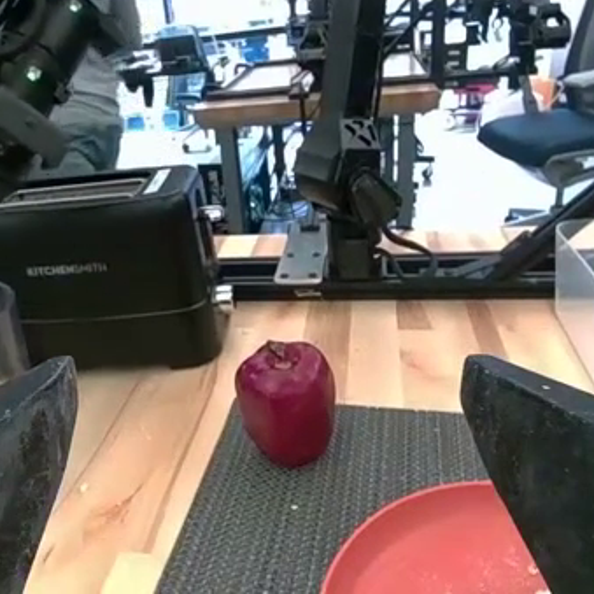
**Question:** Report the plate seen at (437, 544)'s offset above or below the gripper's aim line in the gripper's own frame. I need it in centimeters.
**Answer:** down by 18.2 centimeters

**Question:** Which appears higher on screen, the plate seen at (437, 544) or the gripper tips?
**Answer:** the gripper tips

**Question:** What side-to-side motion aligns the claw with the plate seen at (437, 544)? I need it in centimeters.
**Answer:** right by 10.8 centimeters

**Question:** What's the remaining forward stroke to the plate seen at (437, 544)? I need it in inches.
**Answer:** 5.7 inches

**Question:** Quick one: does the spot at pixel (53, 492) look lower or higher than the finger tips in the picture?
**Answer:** lower

